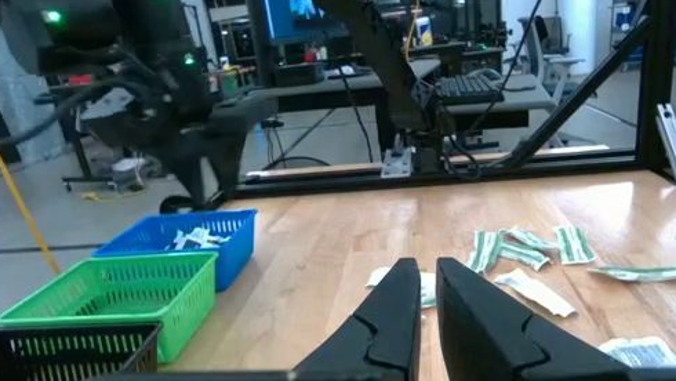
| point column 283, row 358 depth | 37.9 cm |
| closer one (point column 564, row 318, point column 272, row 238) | point column 564, row 318 |
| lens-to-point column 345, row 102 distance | 119.4 cm |
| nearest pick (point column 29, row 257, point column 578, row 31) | point column 29, row 257 |
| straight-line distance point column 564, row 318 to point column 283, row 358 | 24.3 cm |
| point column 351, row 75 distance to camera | 125.0 cm |
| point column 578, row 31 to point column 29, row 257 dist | 427.3 cm |
